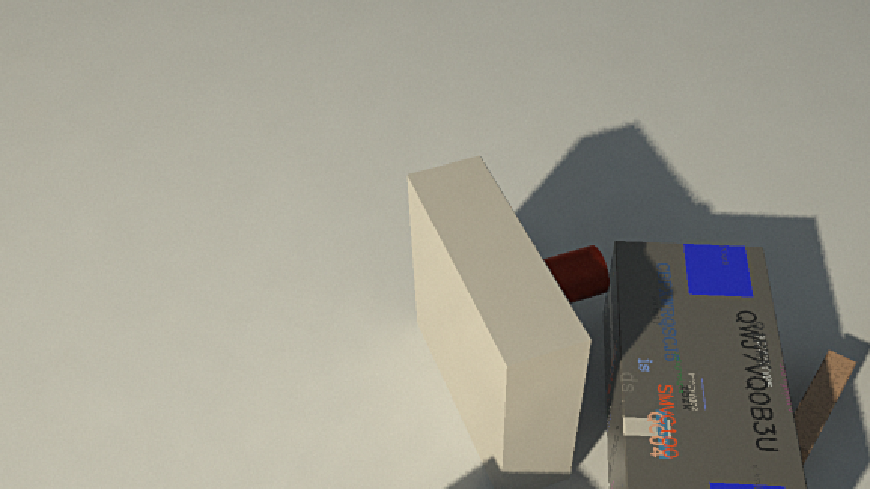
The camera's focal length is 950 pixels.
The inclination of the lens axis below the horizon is 45 deg.
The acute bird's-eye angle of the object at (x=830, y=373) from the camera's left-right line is 55 deg.
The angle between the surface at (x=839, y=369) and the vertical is 90 deg.
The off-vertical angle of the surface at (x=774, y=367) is 90 deg.
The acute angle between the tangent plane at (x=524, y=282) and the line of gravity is 90 deg.
